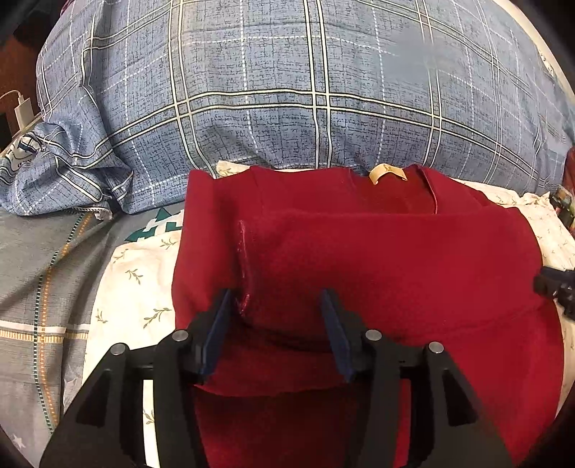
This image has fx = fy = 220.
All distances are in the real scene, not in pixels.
Measure how far the spot at [462, 205] and the spot at [329, 121] are from each other.
=> 0.174 meters
What's the camera's distance to the spot at [254, 106]?
=> 0.193 meters
Any idea how far the spot at [394, 221] is from the spot at [145, 256]?
=> 0.212 meters
Give me the depth of the spot at [414, 254].
=> 0.130 meters
Any idea how far the spot at [414, 254] is from the spot at [408, 172]?
=> 0.135 meters
